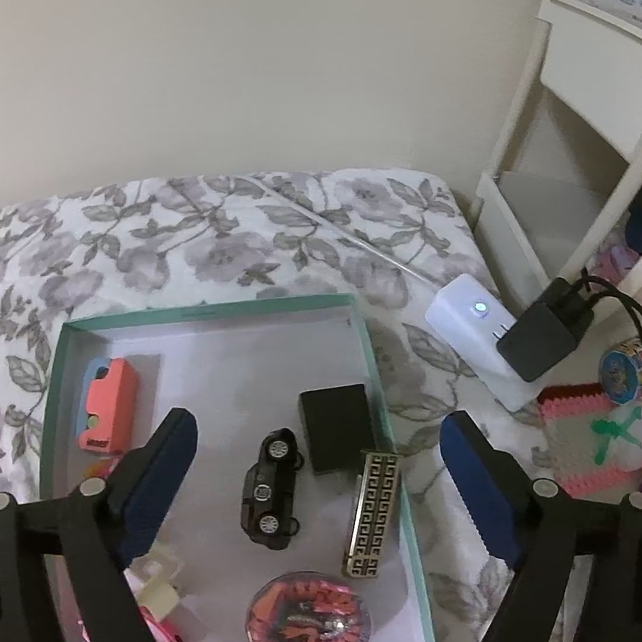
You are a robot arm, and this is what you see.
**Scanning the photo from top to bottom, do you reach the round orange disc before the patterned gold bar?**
No.

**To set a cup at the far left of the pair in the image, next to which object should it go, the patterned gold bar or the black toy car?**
The black toy car.

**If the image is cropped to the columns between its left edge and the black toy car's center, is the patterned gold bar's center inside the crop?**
No.

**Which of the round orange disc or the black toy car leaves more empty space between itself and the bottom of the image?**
The black toy car.

